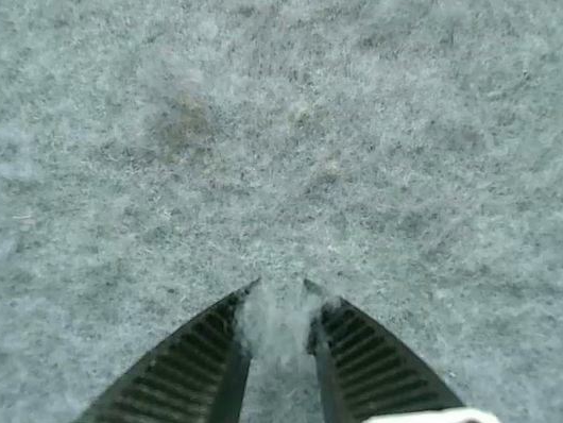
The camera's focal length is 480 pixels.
Q1. quick q: the surface at [381, 68] under 0.2 m from the cam? Return a boolean.
A1. True

Q2. From the surface at [381, 68], how far is the surface at [238, 335]? (in metres) Number only.
A2. 0.085

Q3. What's the range from the camera to the surface at [277, 263]? (in metres) Number only.
A3. 0.136

Q4. Determine whether the surface at [238, 335] is positioned at a distance of less than 0.2 m from the camera. Return a boolean.
A4. True

Q5. Please estimate how far the surface at [277, 263] lies from the surface at [40, 391]. (in metres) Number only.
A5. 0.076

